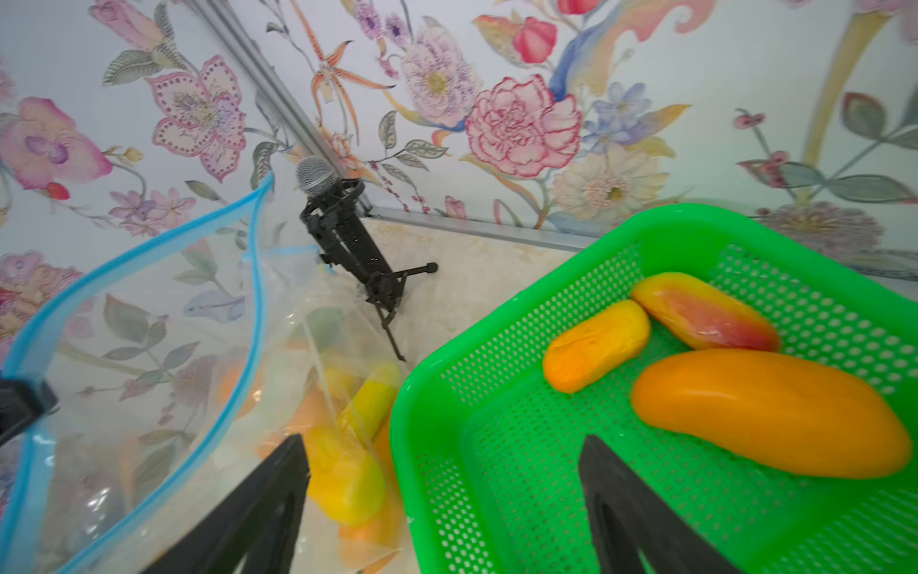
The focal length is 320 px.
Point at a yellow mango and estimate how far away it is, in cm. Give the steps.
Pixel: (610, 337)
Opposite edges: (545, 376), (647, 317)
Span in the image = sqrt((647 - 545)**2 + (376 - 317)**2) = 118 px
Physical span ~ 11.5 cm
Distance from the camera = focal length * physical span / span in the image = 320 * 11.5 / 118 = 31.2 cm
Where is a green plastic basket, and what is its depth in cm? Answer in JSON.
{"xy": [489, 435], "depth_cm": 35.7}
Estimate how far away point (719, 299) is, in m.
0.288
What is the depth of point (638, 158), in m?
0.350
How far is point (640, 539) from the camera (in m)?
0.068
